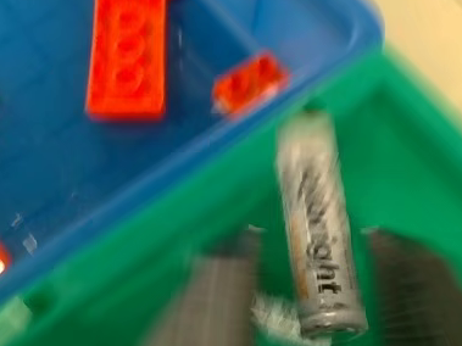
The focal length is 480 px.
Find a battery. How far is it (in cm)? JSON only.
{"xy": [330, 311], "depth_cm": 10.2}
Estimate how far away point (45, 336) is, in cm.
12.0
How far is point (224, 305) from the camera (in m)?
0.069
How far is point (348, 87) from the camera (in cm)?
14.0
